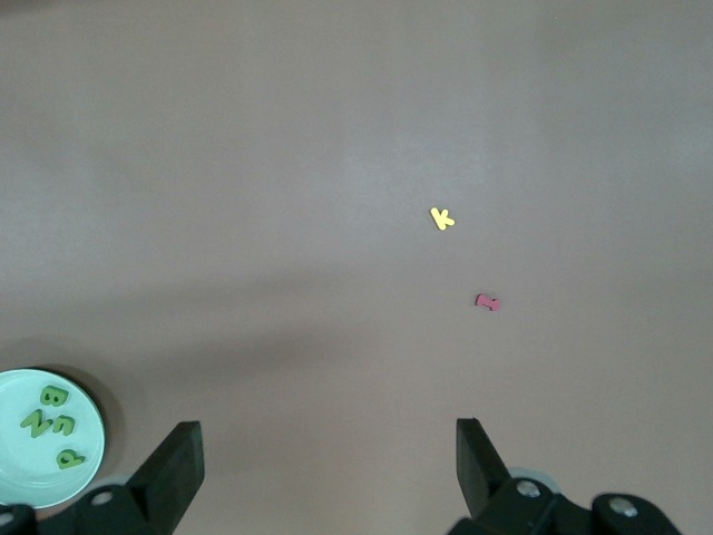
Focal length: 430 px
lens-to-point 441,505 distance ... 25.8in
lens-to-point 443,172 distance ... 23.7in
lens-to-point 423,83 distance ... 23.2in
